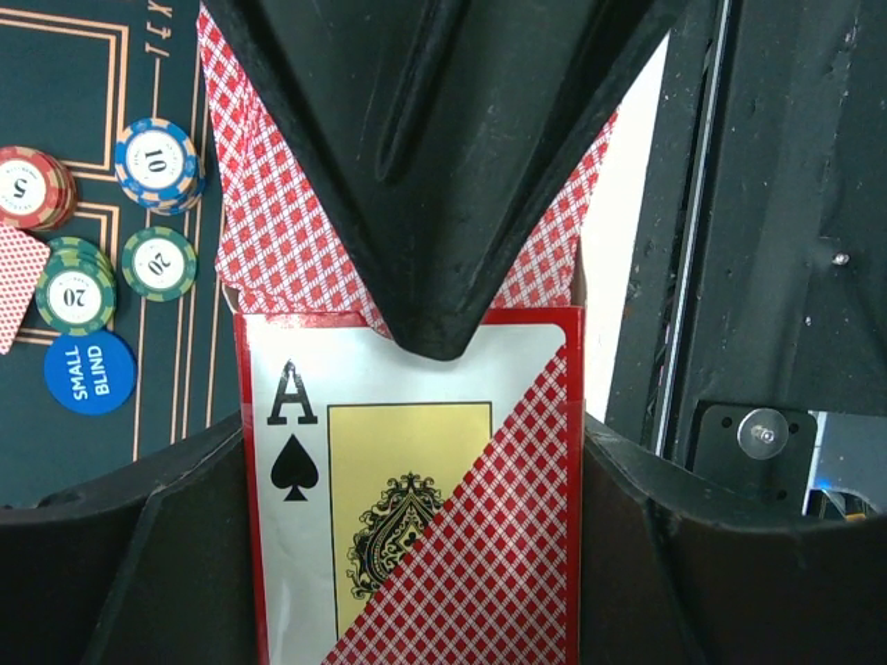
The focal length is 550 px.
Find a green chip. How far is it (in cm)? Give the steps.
Pixel: (158, 259)
Opposite edges: (122, 264), (196, 264)
Size in the image = 196 − 122 = 74 px
Real size ≈ 3.9 cm
Depth = focal length × real size / size in the image = 550 × 3.9 / 74 = 29.0 cm
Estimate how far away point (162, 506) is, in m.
0.071
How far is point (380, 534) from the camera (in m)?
0.103
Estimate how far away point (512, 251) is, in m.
0.084
